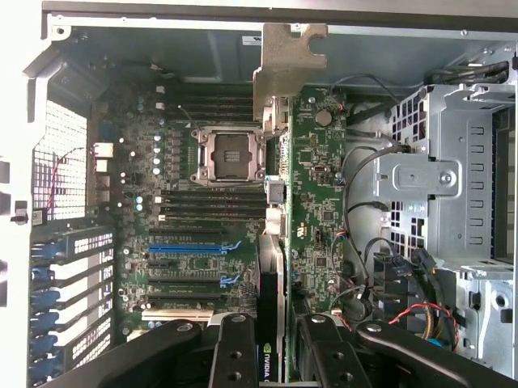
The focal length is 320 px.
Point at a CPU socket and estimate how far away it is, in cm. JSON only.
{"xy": [231, 151], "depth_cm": 39.8}
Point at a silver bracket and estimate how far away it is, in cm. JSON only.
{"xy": [405, 177], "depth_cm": 32.4}
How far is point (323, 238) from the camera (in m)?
0.402
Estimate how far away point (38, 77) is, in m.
0.263
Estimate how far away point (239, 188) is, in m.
0.397
